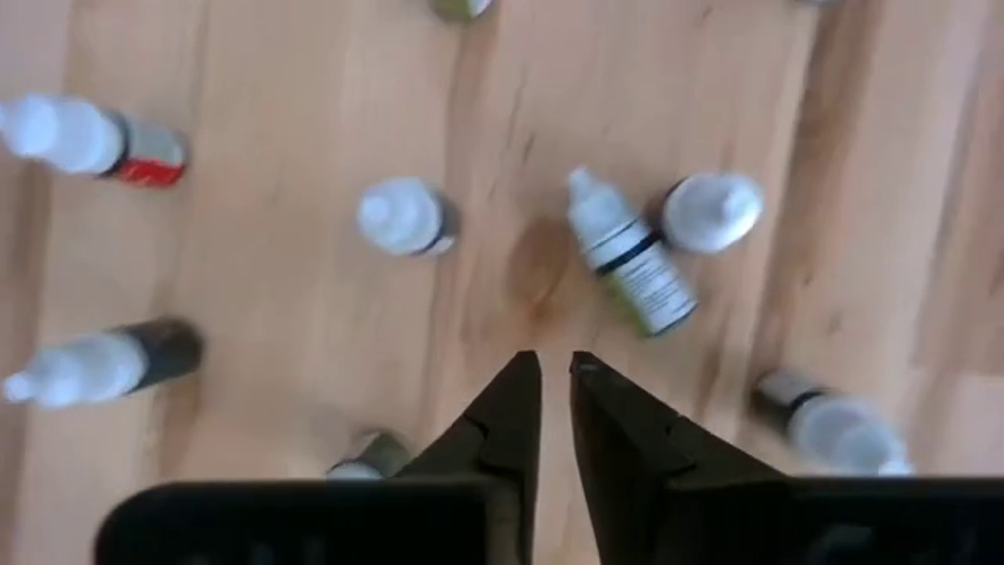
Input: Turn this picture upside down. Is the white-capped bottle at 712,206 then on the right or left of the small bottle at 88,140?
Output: Left
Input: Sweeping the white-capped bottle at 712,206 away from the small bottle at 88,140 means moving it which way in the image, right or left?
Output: Right
